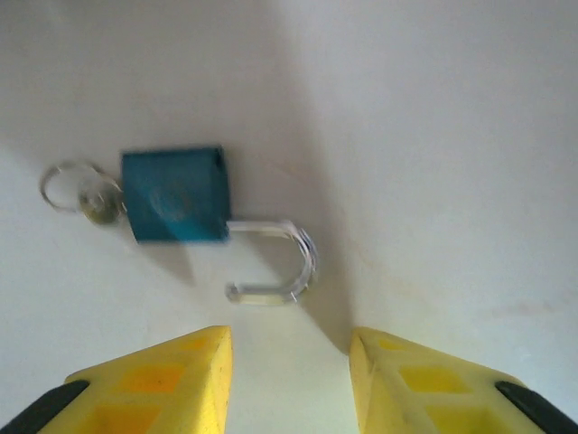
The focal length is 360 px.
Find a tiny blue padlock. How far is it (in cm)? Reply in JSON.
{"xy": [173, 196], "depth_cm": 8.6}
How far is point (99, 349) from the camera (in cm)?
11.1
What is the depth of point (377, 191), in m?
0.088
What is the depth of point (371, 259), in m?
0.091
